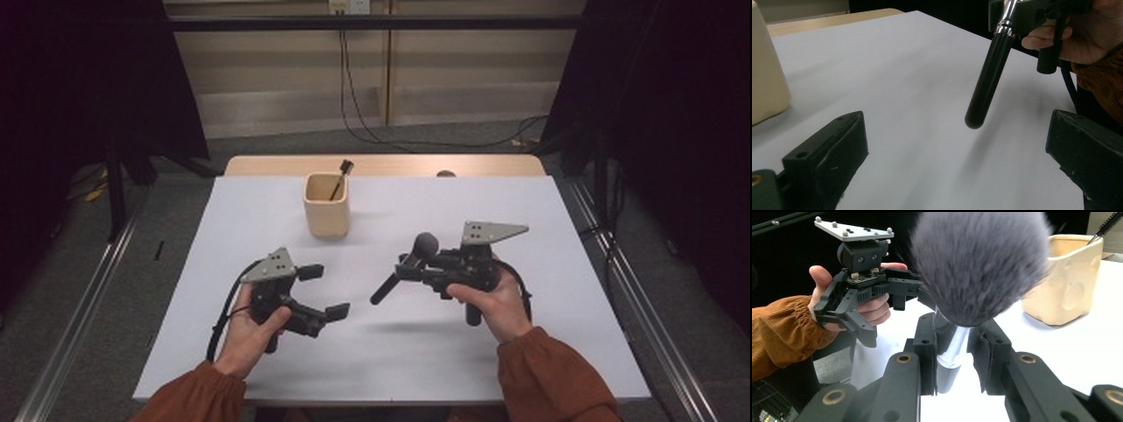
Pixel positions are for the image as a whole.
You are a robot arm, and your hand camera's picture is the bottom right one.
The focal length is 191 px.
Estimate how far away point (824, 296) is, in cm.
19.7
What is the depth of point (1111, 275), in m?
0.347
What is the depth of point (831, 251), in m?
0.853
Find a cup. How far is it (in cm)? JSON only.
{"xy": [1064, 278], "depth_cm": 23.7}
